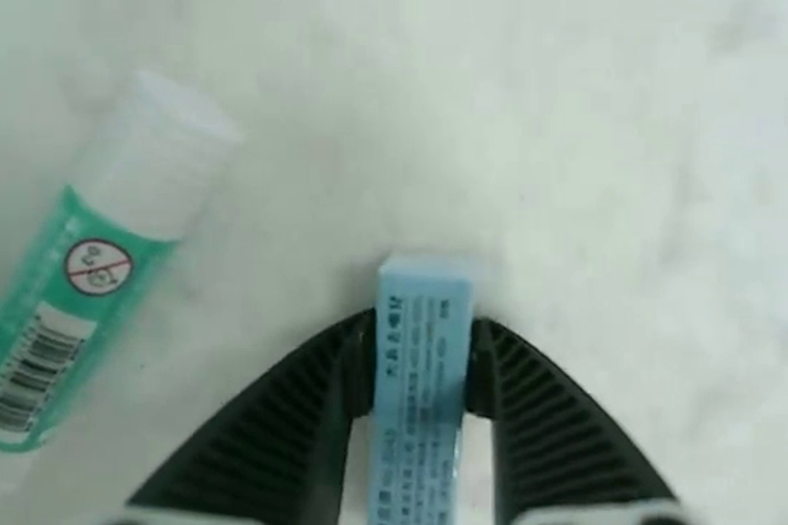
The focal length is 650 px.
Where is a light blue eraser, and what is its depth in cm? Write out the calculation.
Location: (418, 421)
Endpoints: (374, 417), (461, 421)
Apparent size = √((461 − 374)² + (421 − 417)²) = 87 px
Actual size ≈ 1.6 cm
Distance = focal length × actual size / apparent size = 650 × 1.6 / 87 = 12.0 cm
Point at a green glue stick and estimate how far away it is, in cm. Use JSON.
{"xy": [79, 290], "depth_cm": 10.2}
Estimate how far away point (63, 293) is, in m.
0.102
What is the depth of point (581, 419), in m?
0.098
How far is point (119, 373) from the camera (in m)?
0.126
